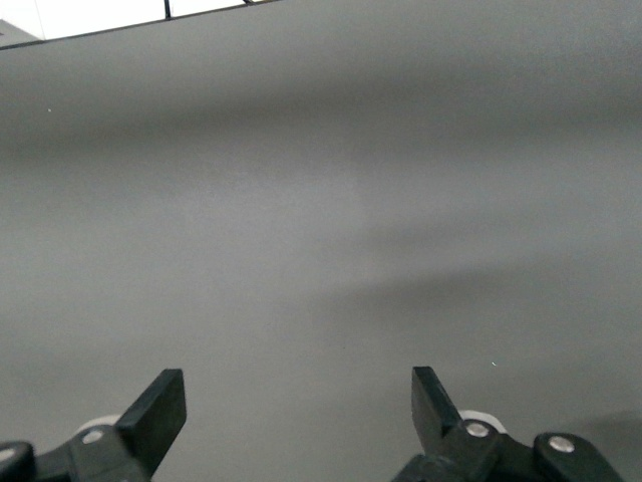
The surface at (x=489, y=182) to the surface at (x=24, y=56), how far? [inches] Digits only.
22.1

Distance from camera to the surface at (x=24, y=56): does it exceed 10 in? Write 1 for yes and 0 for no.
1

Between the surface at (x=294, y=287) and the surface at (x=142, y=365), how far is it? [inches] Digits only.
8.8

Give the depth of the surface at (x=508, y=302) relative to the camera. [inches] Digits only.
18.9

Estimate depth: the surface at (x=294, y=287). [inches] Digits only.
19.0

